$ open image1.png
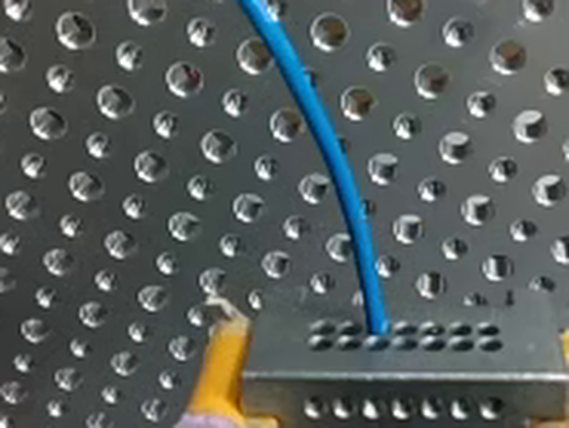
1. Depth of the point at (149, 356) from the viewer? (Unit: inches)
~11.4 inches
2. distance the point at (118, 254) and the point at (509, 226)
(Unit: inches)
~4.4 inches
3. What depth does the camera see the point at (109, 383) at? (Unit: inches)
~11.7 inches
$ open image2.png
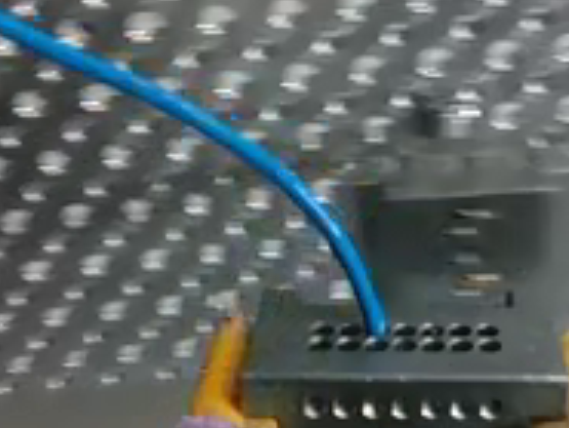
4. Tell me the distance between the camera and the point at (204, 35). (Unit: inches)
~10.4 inches
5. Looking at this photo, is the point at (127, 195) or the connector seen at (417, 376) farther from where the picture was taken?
the point at (127, 195)
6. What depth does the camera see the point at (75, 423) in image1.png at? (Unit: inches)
~12.2 inches
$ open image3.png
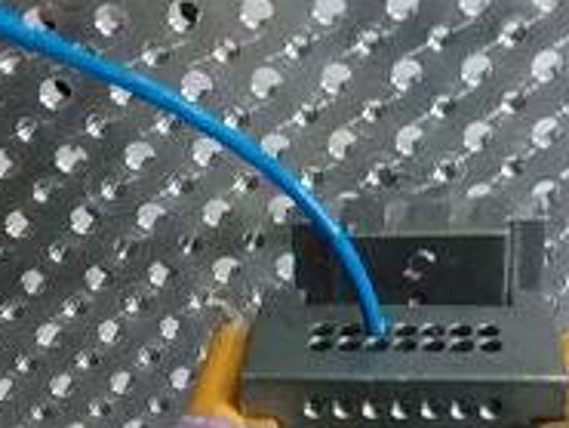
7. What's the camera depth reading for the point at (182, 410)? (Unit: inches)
~12.3 inches
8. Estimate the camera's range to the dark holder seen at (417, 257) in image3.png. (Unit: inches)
~5.4 inches
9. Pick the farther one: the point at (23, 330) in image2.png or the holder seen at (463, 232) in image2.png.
the point at (23, 330) in image2.png
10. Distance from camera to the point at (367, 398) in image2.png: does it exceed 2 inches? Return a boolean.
true
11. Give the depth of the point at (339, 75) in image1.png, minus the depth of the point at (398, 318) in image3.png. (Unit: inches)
4.1 inches
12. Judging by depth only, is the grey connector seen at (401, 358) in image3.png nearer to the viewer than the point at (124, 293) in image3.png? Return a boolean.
true
